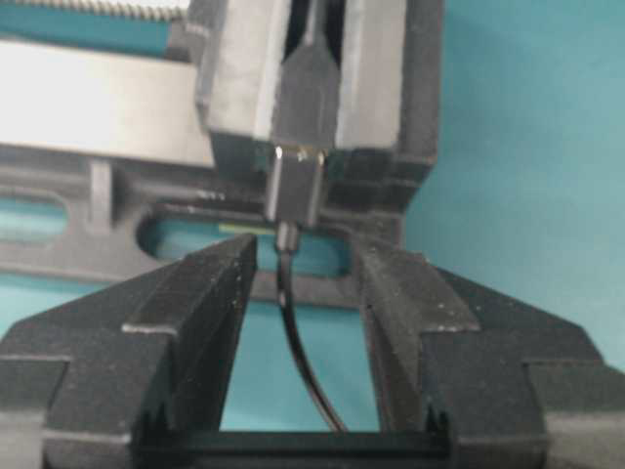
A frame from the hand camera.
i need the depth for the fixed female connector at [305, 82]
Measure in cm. 19.8 cm
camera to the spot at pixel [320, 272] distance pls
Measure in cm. 25.5 cm
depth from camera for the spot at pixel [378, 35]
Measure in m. 0.208 m
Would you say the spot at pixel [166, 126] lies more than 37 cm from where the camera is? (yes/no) No
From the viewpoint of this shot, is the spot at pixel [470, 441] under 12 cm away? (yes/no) Yes
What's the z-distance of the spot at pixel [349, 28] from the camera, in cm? 20.7 cm
